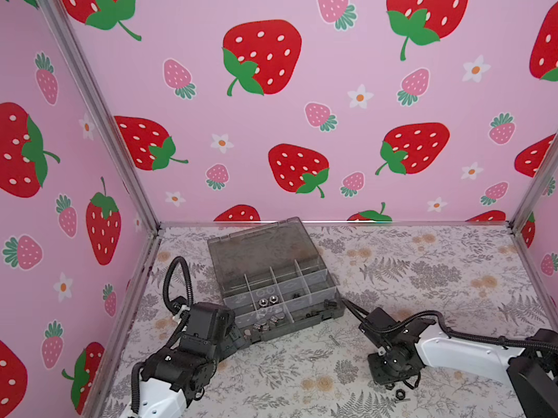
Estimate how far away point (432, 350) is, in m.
0.617
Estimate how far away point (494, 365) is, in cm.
52.1
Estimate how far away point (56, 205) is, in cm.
81.7
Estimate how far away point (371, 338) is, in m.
0.768
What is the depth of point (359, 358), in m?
0.949
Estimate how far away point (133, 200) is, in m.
1.157
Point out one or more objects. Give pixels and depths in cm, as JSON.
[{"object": "silver wing nut", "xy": [262, 327], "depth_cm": 98.2}, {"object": "clear plastic organizer box", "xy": [276, 281], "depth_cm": 102.2}]
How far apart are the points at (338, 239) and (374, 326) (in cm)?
49.1
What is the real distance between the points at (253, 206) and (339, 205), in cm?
27.3
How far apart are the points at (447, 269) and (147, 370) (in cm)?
86.7
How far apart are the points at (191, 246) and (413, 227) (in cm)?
70.4
